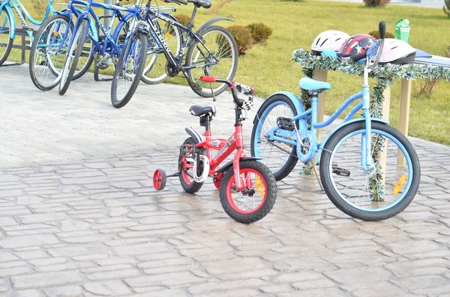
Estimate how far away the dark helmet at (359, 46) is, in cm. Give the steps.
Endpoints: (338, 50), (376, 40)
True span ≈ 30.5 cm
Span in pixels = √((376 − 338)² + (50 − 40)²) = 39 px
Focal length ≈ 1270 px
Depth = focal length × true span / span in pixels = 1270 × 30.5 / 39 = 993.2 cm
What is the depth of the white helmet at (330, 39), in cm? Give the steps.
Endpoints: (313, 40), (348, 38)
True span ≈ 28.9 cm
Span in pixels = √((348 − 313)² + (40 − 38)²) = 35 px
Depth = focal length × true span / span in pixels = 1270 × 28.9 / 35 = 1048.7 cm
